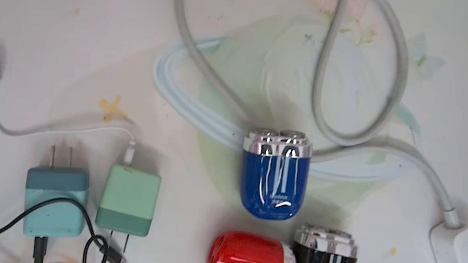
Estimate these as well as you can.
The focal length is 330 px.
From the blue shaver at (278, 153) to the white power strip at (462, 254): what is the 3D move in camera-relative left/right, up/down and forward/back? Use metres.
0.186 to the right; 0.093 down; 0.051 forward

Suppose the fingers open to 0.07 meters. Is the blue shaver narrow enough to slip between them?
Yep.

